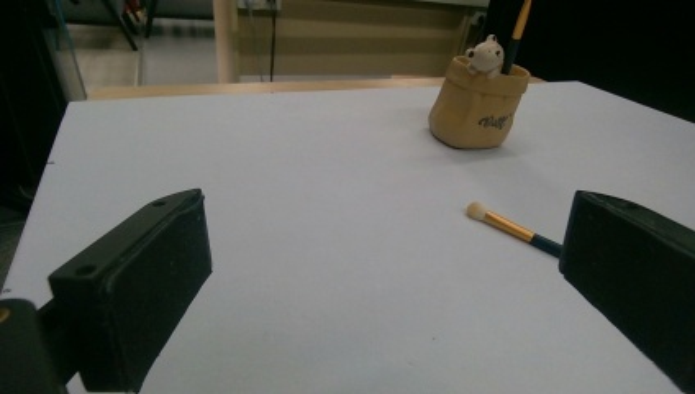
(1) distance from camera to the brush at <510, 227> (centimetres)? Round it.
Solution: 25
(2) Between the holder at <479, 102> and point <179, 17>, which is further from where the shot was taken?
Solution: point <179, 17>
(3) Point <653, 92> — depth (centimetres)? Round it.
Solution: 105
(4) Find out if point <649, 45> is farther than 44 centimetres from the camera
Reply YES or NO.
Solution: YES.
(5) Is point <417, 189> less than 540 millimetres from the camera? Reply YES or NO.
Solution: YES.
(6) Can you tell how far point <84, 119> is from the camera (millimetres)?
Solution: 319
